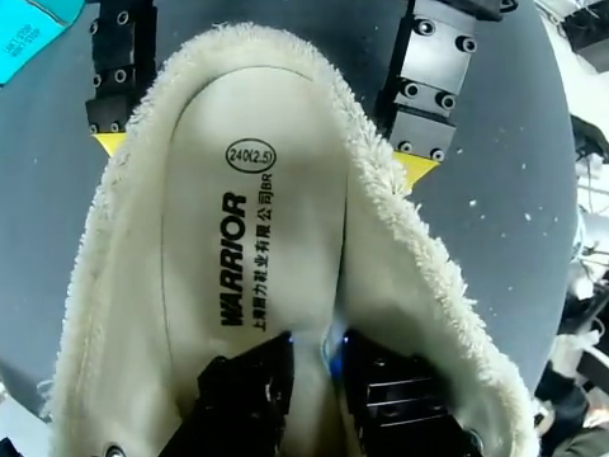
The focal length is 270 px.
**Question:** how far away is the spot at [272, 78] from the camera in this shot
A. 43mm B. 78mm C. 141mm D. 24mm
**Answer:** B

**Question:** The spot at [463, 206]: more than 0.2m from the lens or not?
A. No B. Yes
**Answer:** A

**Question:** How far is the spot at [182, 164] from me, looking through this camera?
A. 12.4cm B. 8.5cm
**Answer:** B

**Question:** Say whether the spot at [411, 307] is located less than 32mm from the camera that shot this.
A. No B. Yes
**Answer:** A

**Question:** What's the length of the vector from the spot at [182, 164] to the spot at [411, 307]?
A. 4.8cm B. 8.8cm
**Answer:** B

